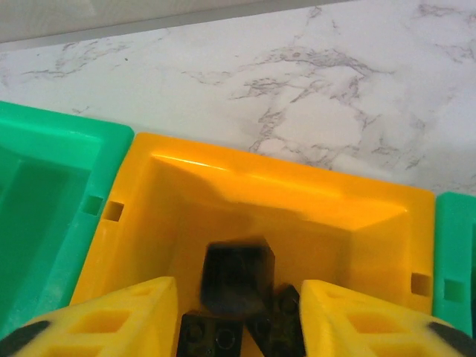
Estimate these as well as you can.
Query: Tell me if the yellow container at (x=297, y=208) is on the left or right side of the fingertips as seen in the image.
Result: Right
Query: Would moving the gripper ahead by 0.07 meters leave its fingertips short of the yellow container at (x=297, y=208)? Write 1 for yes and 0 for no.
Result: 0
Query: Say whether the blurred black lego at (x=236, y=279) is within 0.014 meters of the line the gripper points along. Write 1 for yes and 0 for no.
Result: 0
